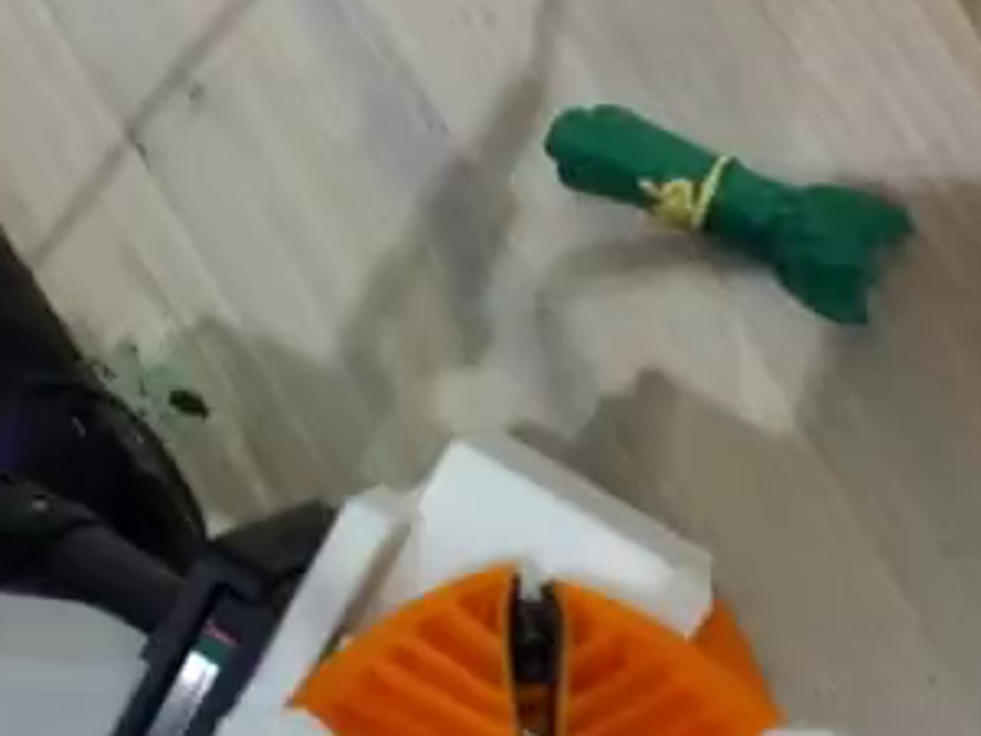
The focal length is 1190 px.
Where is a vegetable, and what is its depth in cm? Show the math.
Pixel: (728, 203)
Endpoints: (569, 110), (882, 271)
Apparent size = √((882 - 569)² + (271 - 110)²) = 352 px
Actual size ≈ 9.7 cm
Depth = focal length · actual size / apparent size = 1190 · 9.7 / 352 = 32.8 cm
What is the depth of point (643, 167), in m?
0.327
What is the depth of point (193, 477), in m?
0.414
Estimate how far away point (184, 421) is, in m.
0.410
